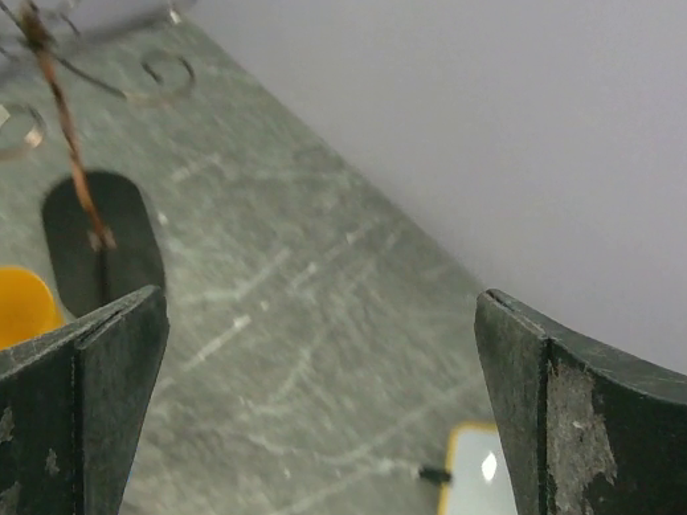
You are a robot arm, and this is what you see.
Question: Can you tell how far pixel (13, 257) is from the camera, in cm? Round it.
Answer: about 61 centimetres

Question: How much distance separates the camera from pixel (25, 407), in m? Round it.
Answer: about 0.08 metres

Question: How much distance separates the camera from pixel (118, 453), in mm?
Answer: about 116 millimetres

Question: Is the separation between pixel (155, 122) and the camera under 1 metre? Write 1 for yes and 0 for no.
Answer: 1

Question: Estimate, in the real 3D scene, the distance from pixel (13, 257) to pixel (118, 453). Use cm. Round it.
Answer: about 61 centimetres

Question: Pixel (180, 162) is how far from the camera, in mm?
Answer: about 728 millimetres

